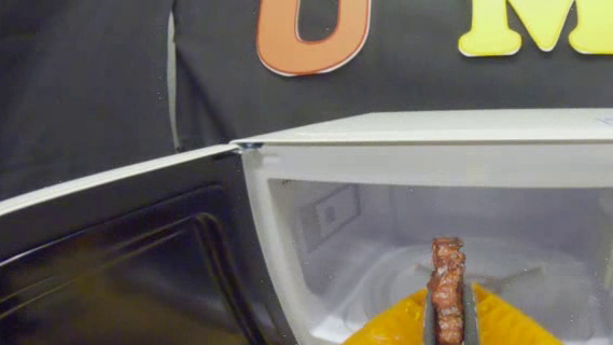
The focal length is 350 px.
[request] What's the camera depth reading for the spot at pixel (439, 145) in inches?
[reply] About 7.1 in from the camera.
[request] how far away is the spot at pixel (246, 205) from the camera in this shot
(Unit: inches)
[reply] Roughly 9.8 in from the viewpoint.
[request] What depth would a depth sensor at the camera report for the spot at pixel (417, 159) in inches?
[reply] 7.5 in from the camera.
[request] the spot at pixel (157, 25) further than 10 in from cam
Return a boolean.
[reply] True
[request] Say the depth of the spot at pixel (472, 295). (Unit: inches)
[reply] It's roughly 4.5 in from the lens.
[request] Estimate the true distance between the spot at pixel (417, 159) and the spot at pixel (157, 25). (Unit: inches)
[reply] I get 34.5 in.
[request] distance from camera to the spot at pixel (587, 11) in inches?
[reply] Roughly 15.9 in.
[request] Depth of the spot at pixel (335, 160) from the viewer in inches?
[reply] 8.6 in.
